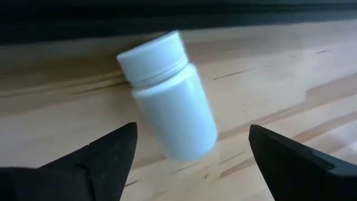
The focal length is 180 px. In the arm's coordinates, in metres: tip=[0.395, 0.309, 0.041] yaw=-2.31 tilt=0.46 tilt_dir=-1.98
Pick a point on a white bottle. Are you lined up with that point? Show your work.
White bottle: pixel (170, 95)
Where the gripper would land: (196, 134)
Gap right in the picture ≈ -0.018 m
Gap up in the picture ≈ 0.026 m
Picture right, in the arm's axes = (cos(yaw), sin(yaw)) = (cos(-2.31), sin(-2.31)) = (-0.674, -0.739)
Picture up, in the arm's axes = (-sin(yaw), cos(yaw)) = (0.739, -0.674)
Move = gap right × picture right + gap up × picture up = -0.018 × (-0.674, -0.739) + 0.026 × (0.739, -0.674) = (0.031, -0.004) m
Target = tip + move = (0.395, 0.309) + (0.031, -0.004) = (0.426, 0.305) m
Distance to move = √(0.031² + (-0.004)²) = 0.031 m
Lined up (within 0.02 m)? 0.031 ≥ 0.02, so no
